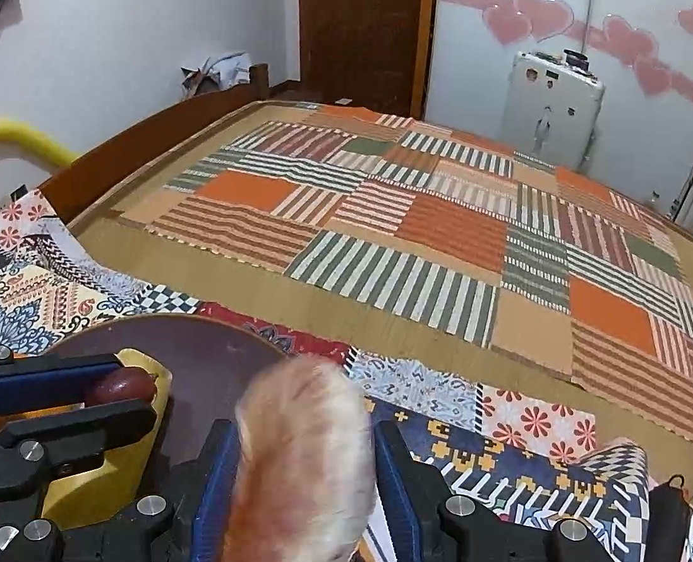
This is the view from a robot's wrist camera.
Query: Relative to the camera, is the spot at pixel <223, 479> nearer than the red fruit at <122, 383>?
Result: yes
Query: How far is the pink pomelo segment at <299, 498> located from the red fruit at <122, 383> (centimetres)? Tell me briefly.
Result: Just about 7.0 cm.
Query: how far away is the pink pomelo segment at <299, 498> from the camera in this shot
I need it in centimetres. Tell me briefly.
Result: Depth: 9.1 cm.
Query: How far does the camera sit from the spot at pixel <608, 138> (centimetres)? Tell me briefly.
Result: About 144.8 cm from the camera.
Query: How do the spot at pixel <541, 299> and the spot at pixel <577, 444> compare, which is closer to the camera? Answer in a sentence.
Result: The spot at pixel <577, 444> is the nearer one.
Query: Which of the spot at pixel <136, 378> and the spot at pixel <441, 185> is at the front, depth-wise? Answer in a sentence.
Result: That's the spot at pixel <136, 378>.
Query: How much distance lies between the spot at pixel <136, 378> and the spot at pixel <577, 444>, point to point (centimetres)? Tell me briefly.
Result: Approximately 44.5 cm.
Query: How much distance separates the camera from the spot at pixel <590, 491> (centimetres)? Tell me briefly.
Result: Roughly 15.1 cm.
